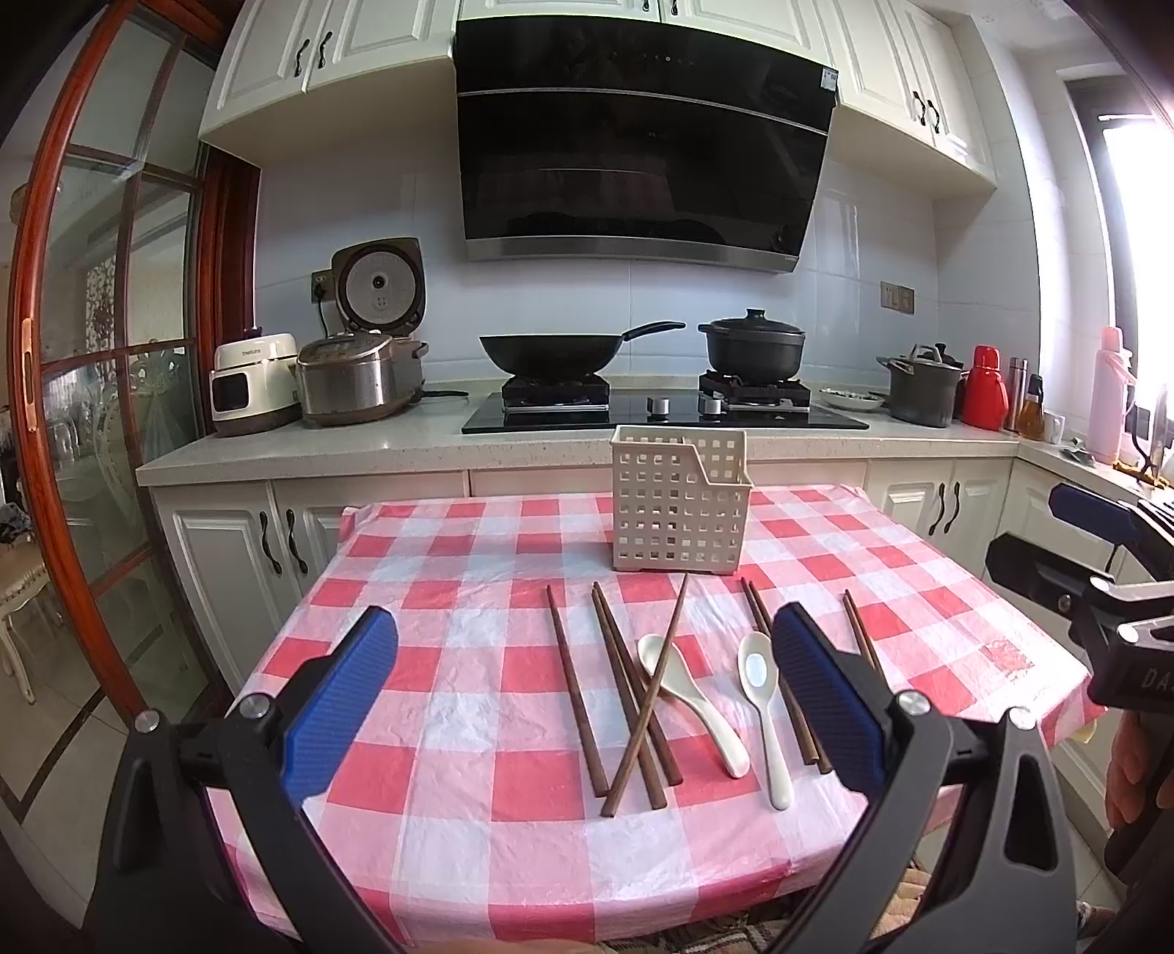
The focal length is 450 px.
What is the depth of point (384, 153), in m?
0.958
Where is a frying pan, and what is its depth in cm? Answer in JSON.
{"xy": [527, 356], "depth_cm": 85.7}
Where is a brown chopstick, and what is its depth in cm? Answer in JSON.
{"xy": [596, 773], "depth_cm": 24.6}
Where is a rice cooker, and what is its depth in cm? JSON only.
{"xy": [254, 385], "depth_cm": 80.7}
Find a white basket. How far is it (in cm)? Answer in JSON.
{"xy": [682, 485], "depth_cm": 45.1}
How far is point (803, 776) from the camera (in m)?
0.227
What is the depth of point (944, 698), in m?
0.258
